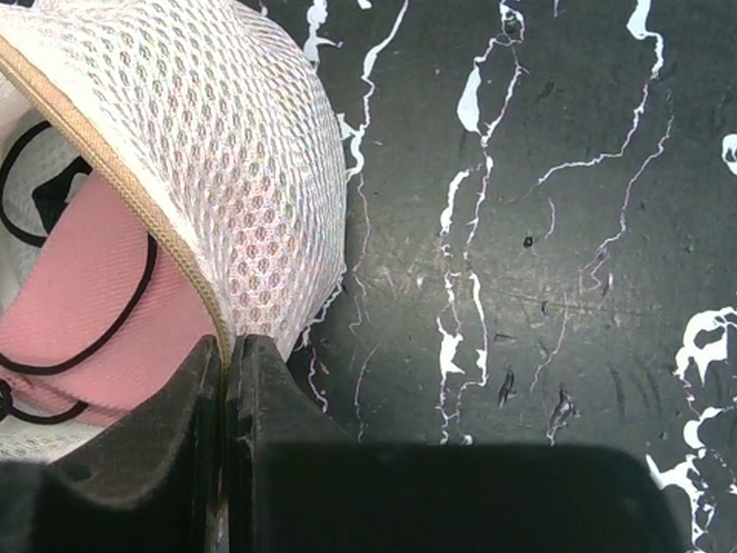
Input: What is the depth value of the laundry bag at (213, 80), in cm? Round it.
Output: 15 centimetres
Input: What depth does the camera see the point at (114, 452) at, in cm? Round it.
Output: 8 centimetres
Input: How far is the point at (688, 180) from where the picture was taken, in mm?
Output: 271 millimetres
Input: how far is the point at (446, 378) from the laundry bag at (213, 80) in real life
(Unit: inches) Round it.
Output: 6 inches
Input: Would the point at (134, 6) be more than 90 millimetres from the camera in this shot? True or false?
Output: true
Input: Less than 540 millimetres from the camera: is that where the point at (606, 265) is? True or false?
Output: true
